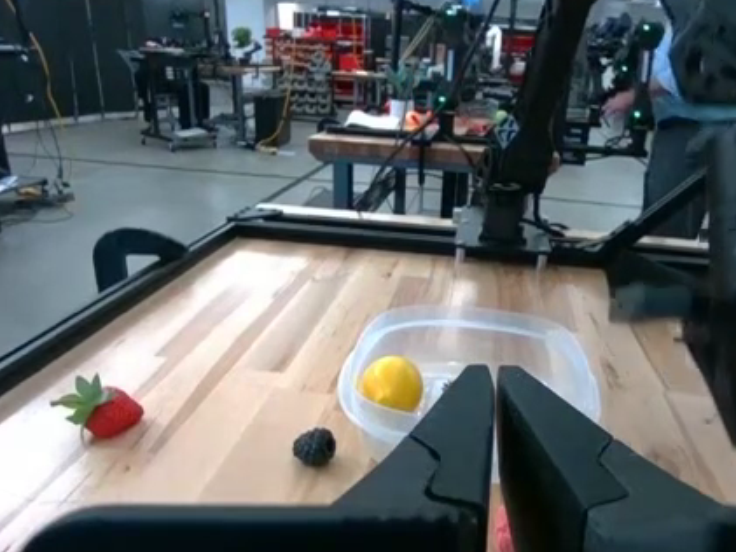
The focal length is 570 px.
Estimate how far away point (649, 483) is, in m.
0.063
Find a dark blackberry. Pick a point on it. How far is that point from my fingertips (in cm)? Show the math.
Where the fingertips would meet: pixel (504, 395), depth ≈ 11.0 cm
Dark blackberry: pixel (313, 448), depth ≈ 35.5 cm
Ahead = object depth - fingertip depth = 35.5 - 11.0 = 24.5 cm
Right of the fingertips ≈ -9.7 cm
Down from the fingertips ≈ 7.7 cm
Total distance = sqrt(ahead^2 + right^2 + down^2) = sqrt(24.5^2 + (-9.7)^2 + 7.7^2) = 27.5 cm
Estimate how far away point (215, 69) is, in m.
4.405
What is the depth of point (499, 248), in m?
0.754
